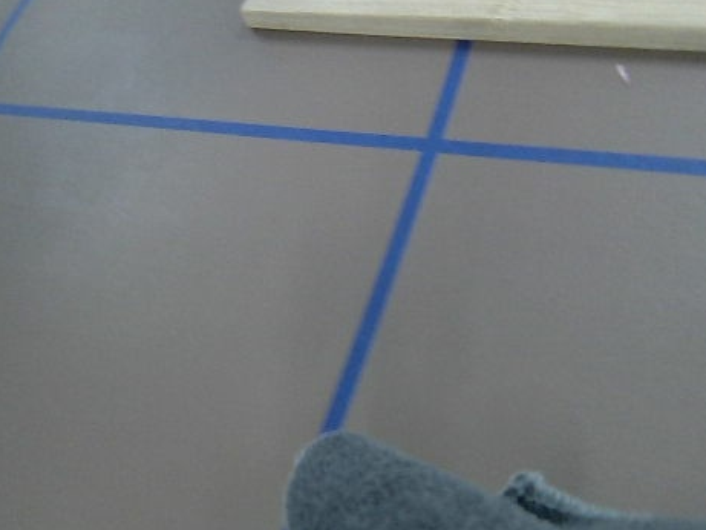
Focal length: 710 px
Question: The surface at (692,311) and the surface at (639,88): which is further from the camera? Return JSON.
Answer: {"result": "surface at (639,88)"}

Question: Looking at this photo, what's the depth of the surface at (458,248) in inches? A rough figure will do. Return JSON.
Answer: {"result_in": 15}

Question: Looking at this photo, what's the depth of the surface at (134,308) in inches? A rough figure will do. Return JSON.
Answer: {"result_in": 16}

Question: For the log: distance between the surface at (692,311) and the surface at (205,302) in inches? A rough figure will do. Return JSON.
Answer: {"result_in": 10}

